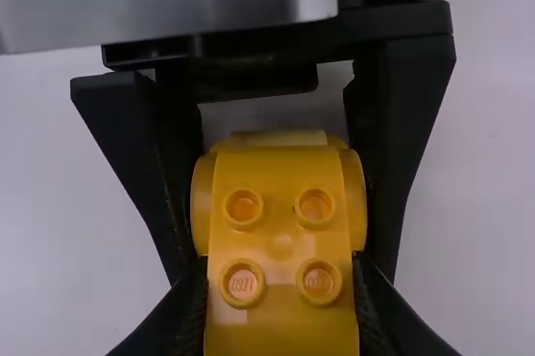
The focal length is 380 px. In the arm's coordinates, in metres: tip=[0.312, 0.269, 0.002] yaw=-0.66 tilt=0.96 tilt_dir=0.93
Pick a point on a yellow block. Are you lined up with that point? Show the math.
Yellow block: pixel (280, 224)
Spot straight below the gripper: (281, 275)
Offset right in the picture ≈ 0.000 m
Offset up in the picture ≈ 0.009 m
Picture right, in the arm's axes = (cos(yaw), sin(yaw)) = (cos(-0.66), sin(-0.66)) = (0.790, -0.613)
Picture up, in the arm's axes = (-sin(yaw), cos(yaw)) = (0.613, 0.790)
Move = offset right * picture right + offset up * picture up = 0.000 * (0.790, -0.613) + 0.009 * (0.613, 0.790) = (0.006, 0.007) m
New position = tip + move = (0.312, 0.269) + (0.006, 0.007) = (0.318, 0.276) m
Length of the move = sqrt(0.006^2 + 0.007^2) = 0.009 m
Lined up (within 0.02 m)? 0.009 < 0.02, so yes
